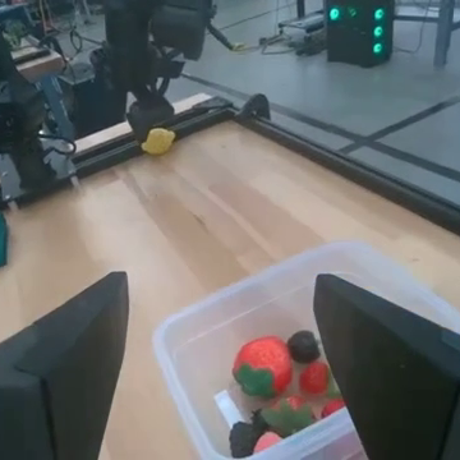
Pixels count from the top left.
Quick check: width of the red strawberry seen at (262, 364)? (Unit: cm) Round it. 4 centimetres
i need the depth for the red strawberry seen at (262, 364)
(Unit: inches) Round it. 12 inches
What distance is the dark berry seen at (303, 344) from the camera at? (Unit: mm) 335 millimetres
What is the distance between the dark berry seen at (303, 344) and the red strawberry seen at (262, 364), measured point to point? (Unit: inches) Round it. 2 inches
